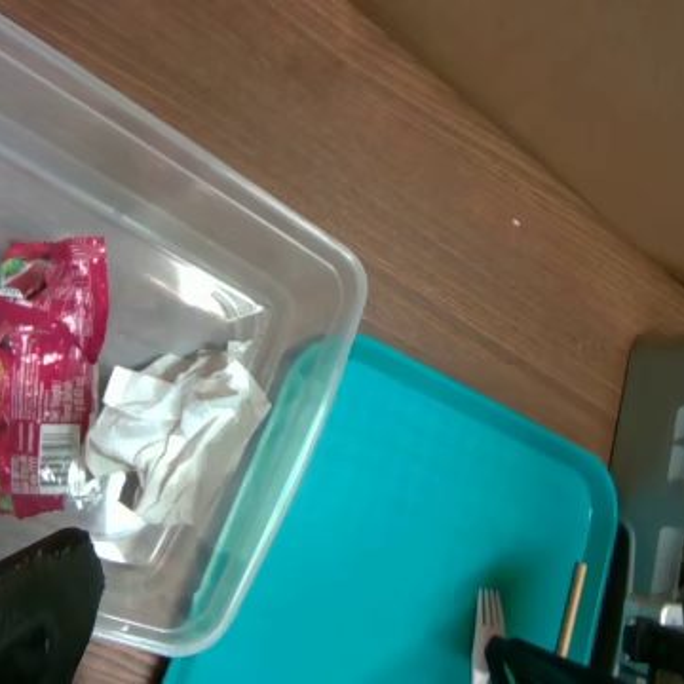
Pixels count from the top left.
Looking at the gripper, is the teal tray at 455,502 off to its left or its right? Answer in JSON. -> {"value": "right"}
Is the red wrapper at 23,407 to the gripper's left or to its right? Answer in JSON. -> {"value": "left"}
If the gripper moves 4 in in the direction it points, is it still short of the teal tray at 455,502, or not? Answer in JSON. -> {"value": true}
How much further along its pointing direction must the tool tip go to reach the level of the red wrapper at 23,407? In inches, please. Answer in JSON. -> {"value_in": 6.8}
